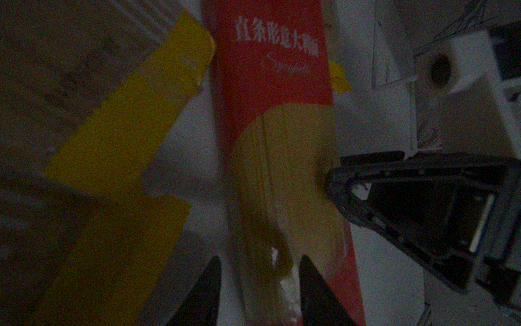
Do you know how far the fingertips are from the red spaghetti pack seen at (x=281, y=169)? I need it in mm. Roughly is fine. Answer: The fingertips are 48 mm from the red spaghetti pack seen at (x=281, y=169).
